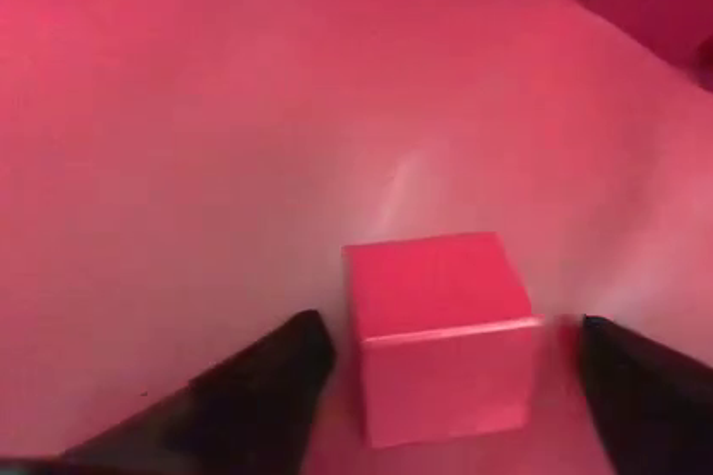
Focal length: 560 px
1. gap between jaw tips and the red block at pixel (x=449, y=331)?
About 23 millimetres from the red block at pixel (x=449, y=331).
